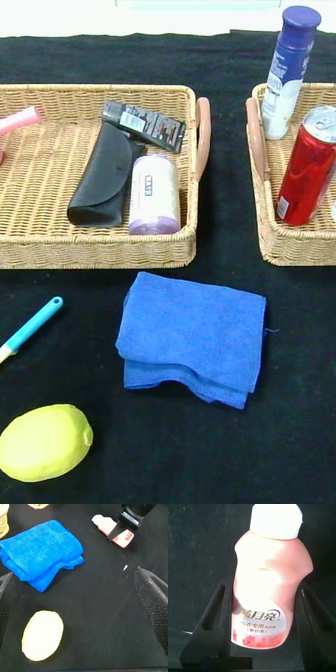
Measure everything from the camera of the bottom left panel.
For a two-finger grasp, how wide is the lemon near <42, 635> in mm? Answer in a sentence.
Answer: A grasp on the lemon near <42, 635> requires a jaw opening of about 59 mm.
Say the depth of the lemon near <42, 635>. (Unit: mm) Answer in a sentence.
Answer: The range from the camera to the lemon near <42, 635> is 246 mm.
